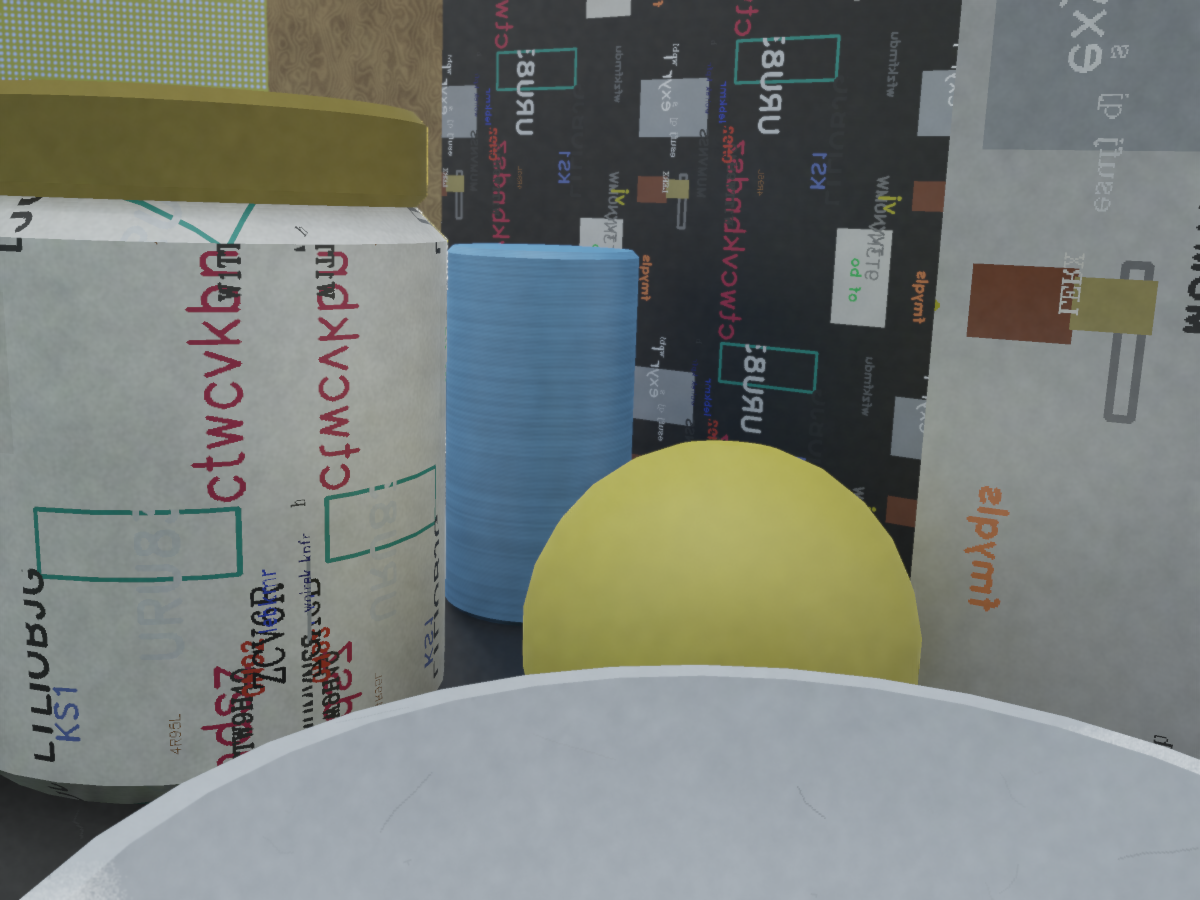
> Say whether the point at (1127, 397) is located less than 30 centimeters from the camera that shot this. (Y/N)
Y
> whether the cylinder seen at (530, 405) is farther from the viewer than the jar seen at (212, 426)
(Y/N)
Y
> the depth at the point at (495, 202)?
32 centimeters
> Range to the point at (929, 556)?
17 centimeters
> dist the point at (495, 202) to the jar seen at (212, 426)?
17 centimeters
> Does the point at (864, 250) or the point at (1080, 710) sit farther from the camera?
the point at (864, 250)
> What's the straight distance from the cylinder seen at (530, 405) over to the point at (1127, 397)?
12 centimeters
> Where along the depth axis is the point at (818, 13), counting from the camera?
26 centimeters
